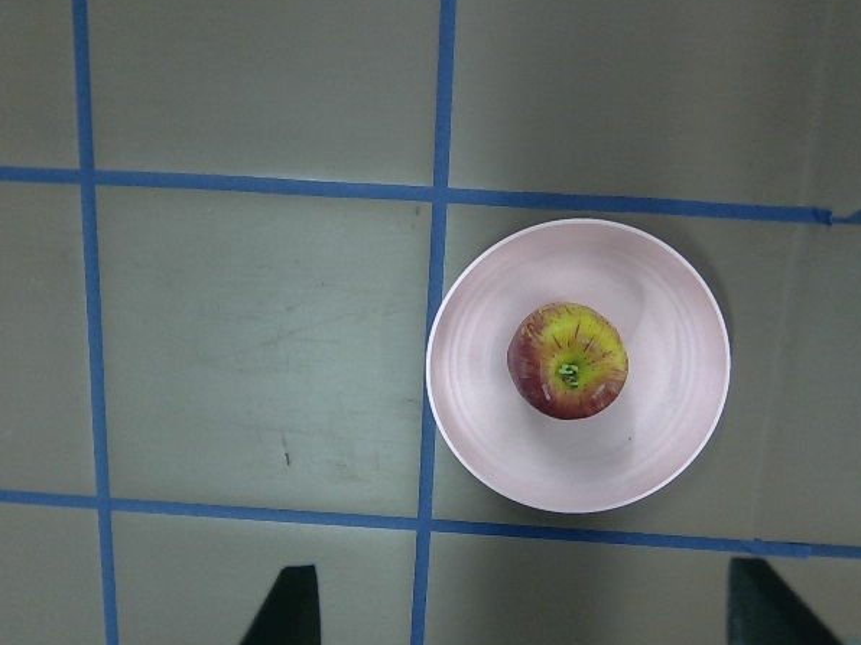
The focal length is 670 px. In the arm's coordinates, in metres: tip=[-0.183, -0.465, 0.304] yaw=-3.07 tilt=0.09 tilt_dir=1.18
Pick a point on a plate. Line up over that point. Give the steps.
Plate: at (666, 436)
Where the gripper would land: (502, 339)
Error right in the image ≈ 0.113 m
Error up in the image ≈ -0.067 m
Image right, in the arm's axes = (cos(yaw), sin(yaw)) = (cos(-3.07), sin(-3.07)) = (-0.997, -0.072)
Image up, in the arm's axes = (-sin(yaw), cos(yaw)) = (0.072, -0.997)
Move = error right * image right + error up * image up = 0.113 * (-0.997, -0.072) + (-0.067) * (0.072, -0.997) = (-0.117, 0.059) m
Goal = tip + move = (-0.183, -0.465) + (-0.117, 0.059) = (-0.300, -0.406) m
Length of the move = sqrt((-0.117)^2 + 0.059^2) = 0.131 m
Lined up already (within 0.02 m)? 0.131 >= 0.02, so no
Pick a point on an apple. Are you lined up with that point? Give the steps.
Apple: at (567, 362)
Where the gripper would land: (502, 339)
Error right in the image ≈ 0.037 m
Error up in the image ≈ -0.002 m
Image right, in the arm's axes = (cos(yaw), sin(yaw)) = (cos(-3.07), sin(-3.07)) = (-0.997, -0.072)
Image up, in the arm's axes = (-sin(yaw), cos(yaw)) = (0.072, -0.997)
Move = error right * image right + error up * image up = 0.037 * (-0.997, -0.072) + (-0.002) * (0.072, -0.997) = (-0.037, -0.001) m
Goal = tip + move = (-0.183, -0.465) + (-0.037, -0.001) = (-0.220, -0.466) m
Length of the move = sqrt((-0.037)^2 + (-0.001)^2) = 0.037 m
Lined up (within 0.02 m)? 0.037 >= 0.02, so no
